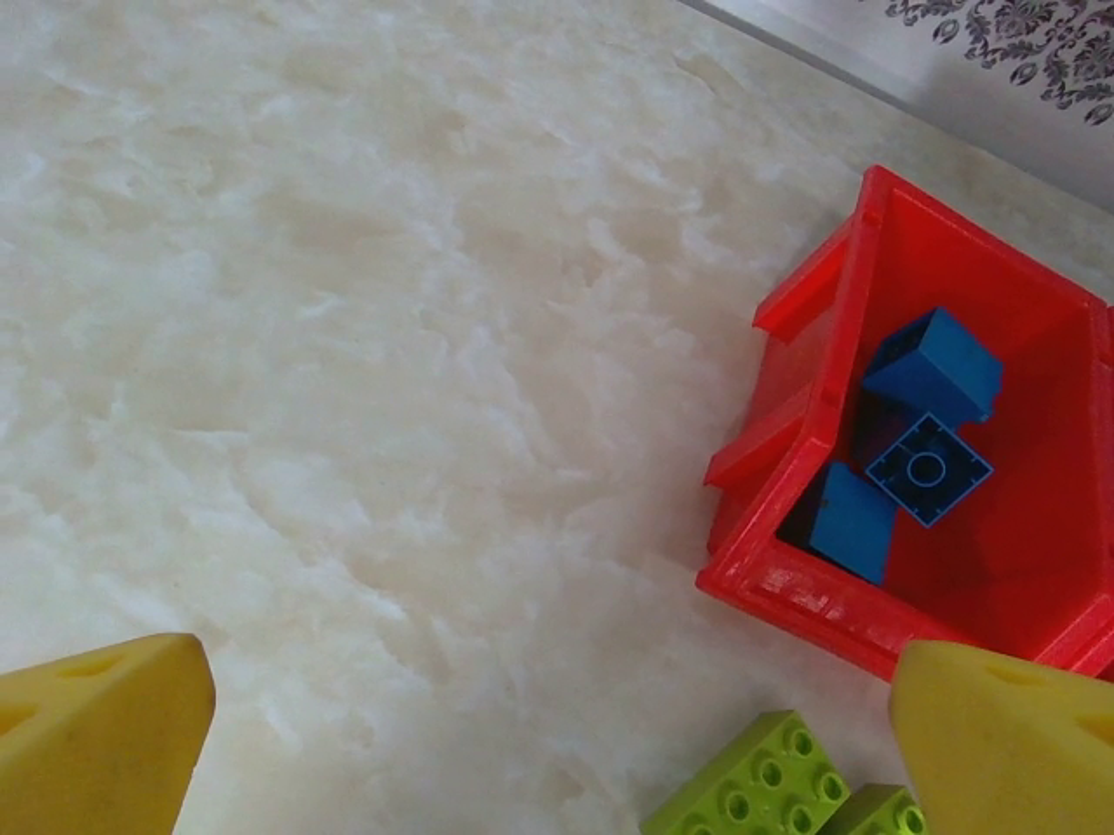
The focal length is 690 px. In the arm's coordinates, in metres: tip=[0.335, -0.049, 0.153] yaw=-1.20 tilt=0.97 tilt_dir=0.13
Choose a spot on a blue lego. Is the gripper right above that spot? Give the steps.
Blue lego: at (930, 366)
Where the gripper would land: (397, 728)
Offset right in the image ~ 0.185 m
Offset up in the image ~ 0.133 m
Image right, in the arm's axes = (cos(yaw), sin(yaw)) = (cos(-1.20), sin(-1.20)) = (0.362, -0.932)
Image up, in the arm's axes = (-sin(yaw), cos(yaw)) = (0.932, 0.362)
Move = offset right * image right + offset up * image up = 0.185 * (0.362, -0.932) + 0.133 * (0.932, 0.362) = (0.191, -0.124) m
New position = tip + move = (0.335, -0.049) + (0.191, -0.124) = (0.526, -0.173) m
Distance to move = sqrt(0.191**2 + (-0.124)**2) = 0.228 m
Lined up (within 0.02 m)? 0.228 >= 0.02, so no
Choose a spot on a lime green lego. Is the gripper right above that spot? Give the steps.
Lime green lego: at (771, 783)
Where the gripper would land: (397, 728)
Offset right in the image ~ 0.118 m
Offset up in the image ~ -0.015 m
Image right, in the arm's axes = (cos(yaw), sin(yaw)) = (cos(-1.20), sin(-1.20)) = (0.362, -0.932)
Image up, in the arm's axes = (-sin(yaw), cos(yaw)) = (0.932, 0.362)
Move = offset right * image right + offset up * image up = 0.118 * (0.362, -0.932) + (-0.015) * (0.932, 0.362) = (0.029, -0.115) m
New position = tip + move = (0.335, -0.049) + (0.029, -0.115) = (0.364, -0.164) m
Distance to move = sqrt(0.029**2 + (-0.115)**2) = 0.119 m
Lined up (within 0.02 m)? 0.119 >= 0.02, so no
